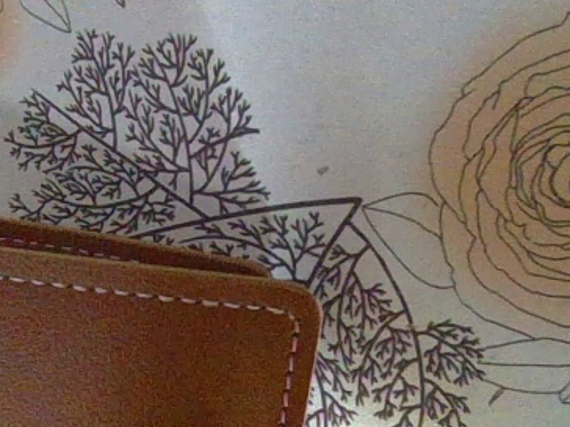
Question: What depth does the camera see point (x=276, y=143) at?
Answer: About 8.9 centimetres.

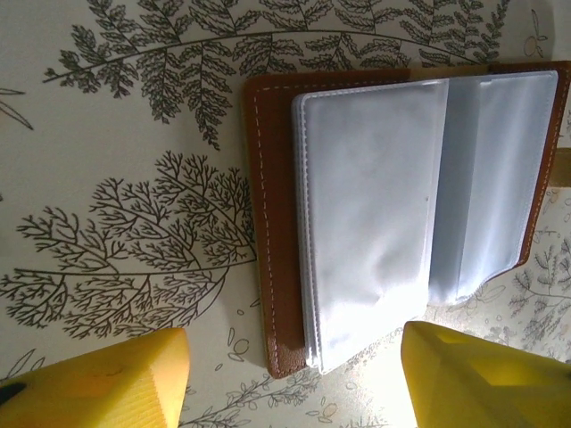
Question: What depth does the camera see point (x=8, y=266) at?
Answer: About 8.0 centimetres.

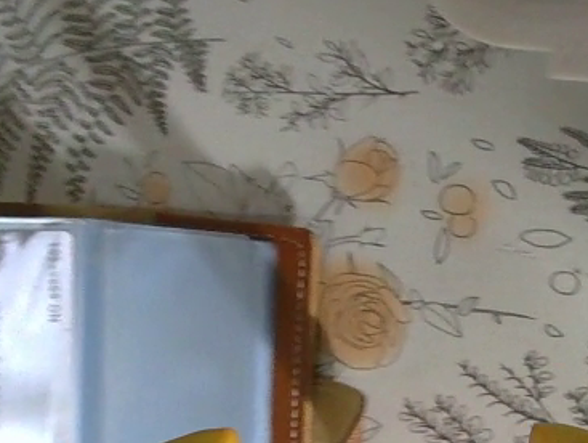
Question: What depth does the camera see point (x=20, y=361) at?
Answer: About 19.8 centimetres.

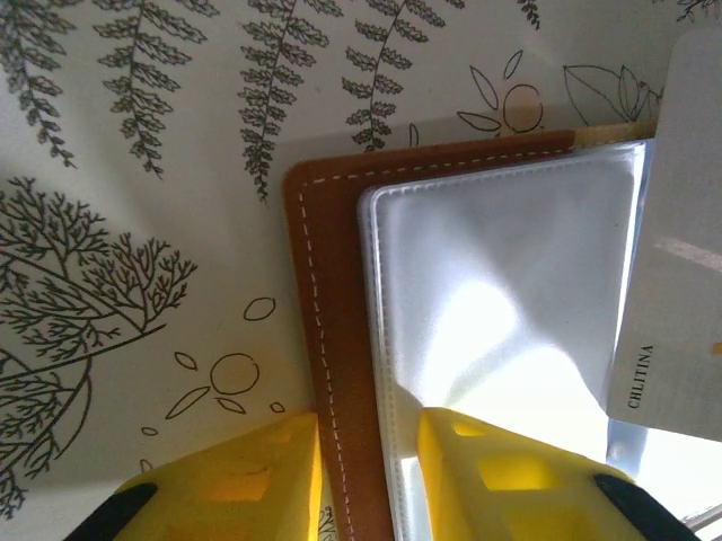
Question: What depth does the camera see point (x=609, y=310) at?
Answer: About 10.6 centimetres.

